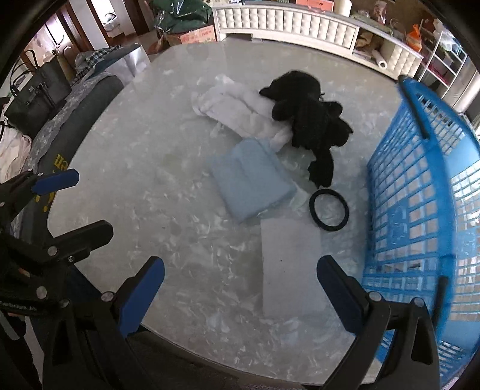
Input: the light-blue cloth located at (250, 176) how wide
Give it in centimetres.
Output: 7.1 cm
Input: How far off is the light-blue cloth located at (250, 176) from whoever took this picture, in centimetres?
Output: 18.9 cm
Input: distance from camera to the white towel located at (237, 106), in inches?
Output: 8.3 in
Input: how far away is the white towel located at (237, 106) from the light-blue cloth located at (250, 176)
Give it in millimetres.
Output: 101 mm
